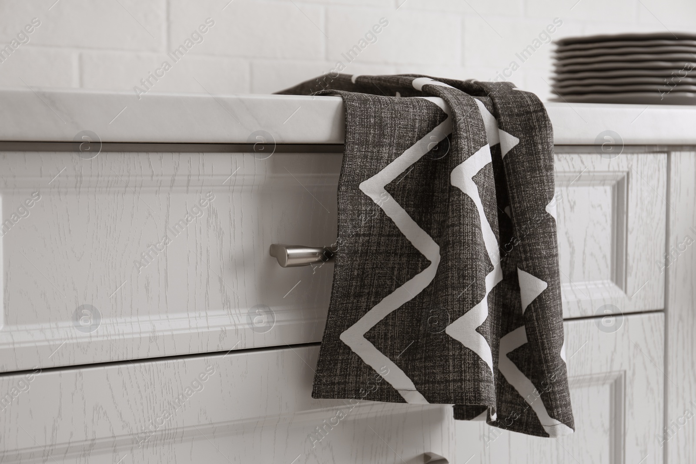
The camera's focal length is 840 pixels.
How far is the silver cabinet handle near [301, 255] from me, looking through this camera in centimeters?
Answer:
Around 80.3cm.
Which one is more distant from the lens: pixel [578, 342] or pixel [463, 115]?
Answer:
Pixel [578, 342].
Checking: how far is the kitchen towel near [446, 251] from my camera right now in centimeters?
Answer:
Around 80.2cm.
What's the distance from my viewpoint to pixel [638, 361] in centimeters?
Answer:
Around 97.9cm.
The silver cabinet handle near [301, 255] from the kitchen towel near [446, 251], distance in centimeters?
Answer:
Around 13.9cm.
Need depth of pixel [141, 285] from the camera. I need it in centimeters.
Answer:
Around 79.5cm.
